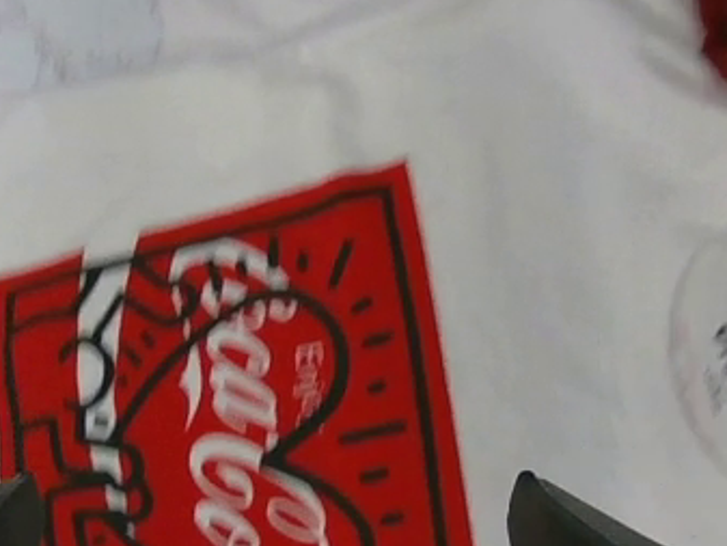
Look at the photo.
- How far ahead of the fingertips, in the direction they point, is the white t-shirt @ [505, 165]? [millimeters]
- approx. 251 mm
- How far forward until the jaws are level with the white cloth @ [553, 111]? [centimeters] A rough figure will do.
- approx. 27 cm
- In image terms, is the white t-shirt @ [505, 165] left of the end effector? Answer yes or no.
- no
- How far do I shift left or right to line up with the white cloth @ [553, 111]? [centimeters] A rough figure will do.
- right by 13 cm
